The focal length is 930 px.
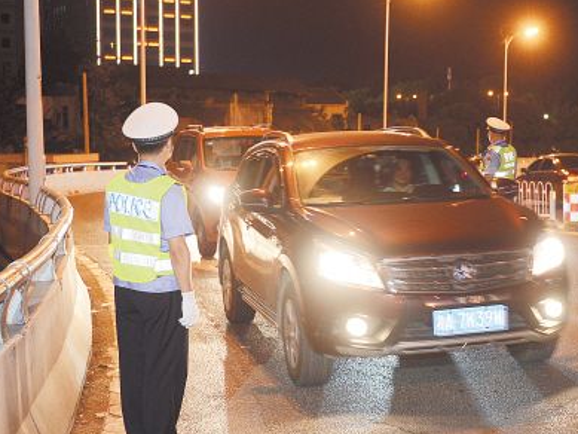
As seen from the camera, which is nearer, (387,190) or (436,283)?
(436,283)

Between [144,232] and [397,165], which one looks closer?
[144,232]

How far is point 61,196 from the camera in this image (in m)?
14.2

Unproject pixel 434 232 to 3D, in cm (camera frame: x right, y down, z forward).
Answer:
(100, 11, 641)

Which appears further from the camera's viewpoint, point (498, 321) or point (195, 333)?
point (195, 333)

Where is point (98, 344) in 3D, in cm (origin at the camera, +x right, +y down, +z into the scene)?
(-172, 114, 863)

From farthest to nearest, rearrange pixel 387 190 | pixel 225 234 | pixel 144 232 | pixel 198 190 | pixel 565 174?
pixel 565 174, pixel 198 190, pixel 225 234, pixel 387 190, pixel 144 232

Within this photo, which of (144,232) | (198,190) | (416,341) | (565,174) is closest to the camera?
(144,232)

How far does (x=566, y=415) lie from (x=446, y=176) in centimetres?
272

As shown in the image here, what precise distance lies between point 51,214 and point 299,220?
837 cm

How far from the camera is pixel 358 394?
6591 millimetres

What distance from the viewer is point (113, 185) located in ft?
17.4

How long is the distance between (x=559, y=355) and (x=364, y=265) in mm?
2144

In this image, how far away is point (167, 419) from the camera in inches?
206

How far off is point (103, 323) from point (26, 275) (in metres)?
4.17

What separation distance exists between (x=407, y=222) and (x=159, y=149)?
217 cm

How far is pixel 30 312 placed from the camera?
590cm

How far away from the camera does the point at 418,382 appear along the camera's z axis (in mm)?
6789

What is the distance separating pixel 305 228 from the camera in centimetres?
676

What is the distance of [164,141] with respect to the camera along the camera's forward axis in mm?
5152

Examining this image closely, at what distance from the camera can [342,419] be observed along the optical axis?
5.97 m

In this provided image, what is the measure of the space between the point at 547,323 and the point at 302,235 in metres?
1.83

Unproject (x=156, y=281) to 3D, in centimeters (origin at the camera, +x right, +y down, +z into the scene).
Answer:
(-72, 35, 516)
